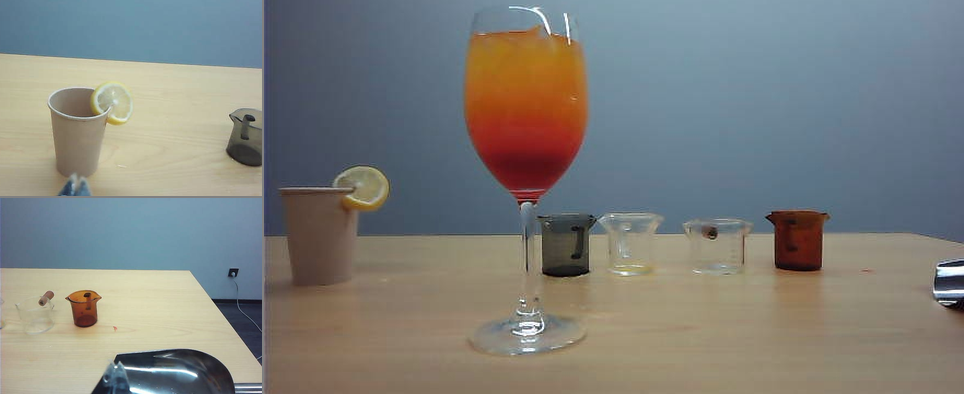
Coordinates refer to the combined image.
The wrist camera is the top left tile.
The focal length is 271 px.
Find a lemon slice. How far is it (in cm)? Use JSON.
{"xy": [112, 103], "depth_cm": 31.3}
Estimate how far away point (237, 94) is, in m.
0.589
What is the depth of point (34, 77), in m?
0.602
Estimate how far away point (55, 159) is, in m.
0.363
